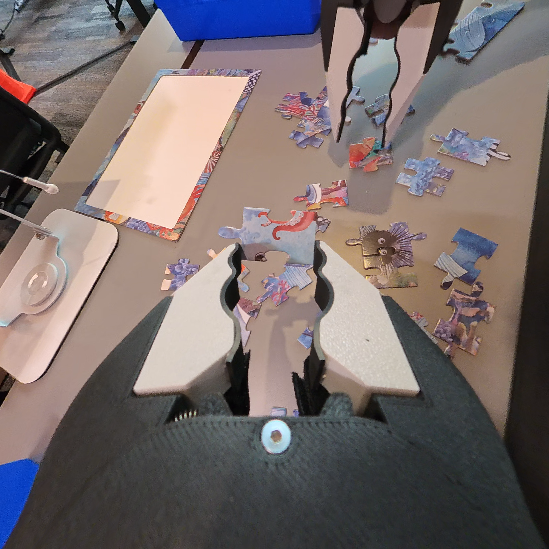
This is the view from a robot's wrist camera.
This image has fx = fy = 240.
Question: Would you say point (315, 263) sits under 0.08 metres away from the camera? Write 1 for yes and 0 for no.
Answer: 0

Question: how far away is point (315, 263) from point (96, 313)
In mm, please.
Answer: Roughly 319 millimetres.

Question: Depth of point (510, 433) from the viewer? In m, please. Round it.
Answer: Roughly 0.18 metres.

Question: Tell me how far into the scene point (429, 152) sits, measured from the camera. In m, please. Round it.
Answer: Roughly 0.26 metres.

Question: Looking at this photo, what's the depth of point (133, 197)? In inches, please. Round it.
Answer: Roughly 14 inches.

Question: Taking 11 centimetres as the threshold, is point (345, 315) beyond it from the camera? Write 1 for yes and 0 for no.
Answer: 0

